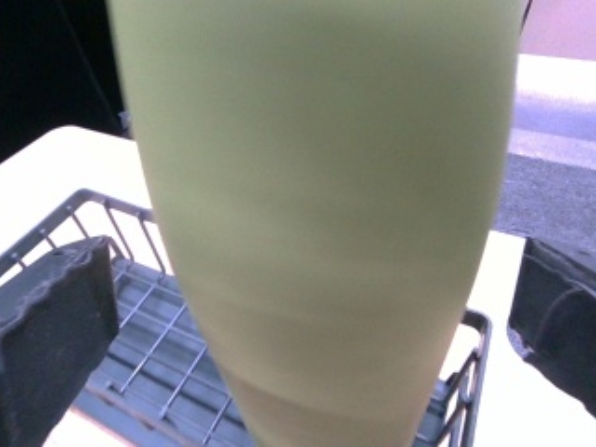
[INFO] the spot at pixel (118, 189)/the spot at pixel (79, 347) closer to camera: the spot at pixel (79, 347)
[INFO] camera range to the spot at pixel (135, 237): 345 mm
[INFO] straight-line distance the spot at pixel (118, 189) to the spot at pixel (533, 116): 1614 mm
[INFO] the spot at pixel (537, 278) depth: 79 mm
